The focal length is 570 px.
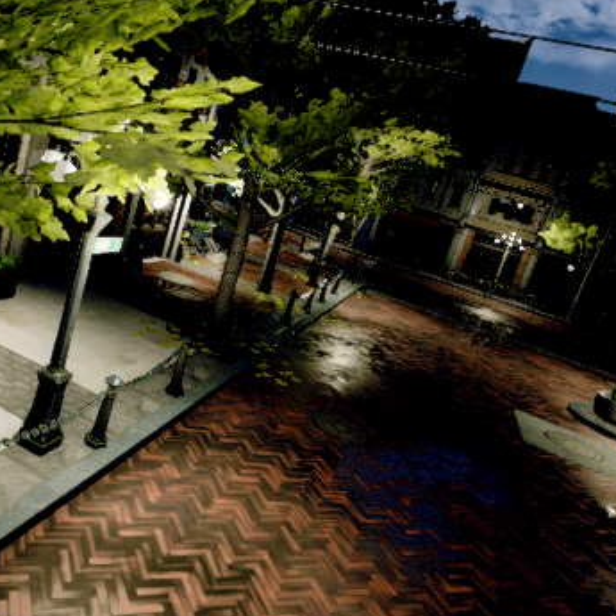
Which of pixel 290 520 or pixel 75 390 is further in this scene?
pixel 75 390

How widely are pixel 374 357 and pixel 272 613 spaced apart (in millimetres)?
9308

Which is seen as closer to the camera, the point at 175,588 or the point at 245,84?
the point at 245,84

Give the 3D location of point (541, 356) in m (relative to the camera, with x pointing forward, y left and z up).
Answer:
(21.56, -7.74, -1.50)

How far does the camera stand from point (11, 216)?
10.3ft

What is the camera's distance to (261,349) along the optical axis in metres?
11.5

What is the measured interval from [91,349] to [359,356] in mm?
6991

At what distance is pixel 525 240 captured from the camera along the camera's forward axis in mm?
37138

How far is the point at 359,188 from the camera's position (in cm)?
960

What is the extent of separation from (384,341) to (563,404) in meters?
4.50

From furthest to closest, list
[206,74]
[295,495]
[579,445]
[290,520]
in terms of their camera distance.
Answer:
[206,74]
[579,445]
[295,495]
[290,520]

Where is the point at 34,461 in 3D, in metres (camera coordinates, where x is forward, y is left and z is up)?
(5.64, 2.82, -1.57)

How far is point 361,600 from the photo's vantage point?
5895 mm

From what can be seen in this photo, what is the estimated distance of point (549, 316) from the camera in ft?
108

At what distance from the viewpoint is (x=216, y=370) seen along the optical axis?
31.8 feet

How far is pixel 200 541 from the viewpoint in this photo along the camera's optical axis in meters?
5.75

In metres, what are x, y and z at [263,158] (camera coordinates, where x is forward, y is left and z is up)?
(8.43, 0.71, 2.28)

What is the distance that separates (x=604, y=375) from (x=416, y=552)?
1698 cm

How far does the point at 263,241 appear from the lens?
26768 mm

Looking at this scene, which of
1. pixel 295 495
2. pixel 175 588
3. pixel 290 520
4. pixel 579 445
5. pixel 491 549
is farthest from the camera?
pixel 579 445

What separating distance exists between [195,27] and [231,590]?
8.02m

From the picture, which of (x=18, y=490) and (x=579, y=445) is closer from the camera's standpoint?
(x=18, y=490)

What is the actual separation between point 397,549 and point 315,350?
21.5ft
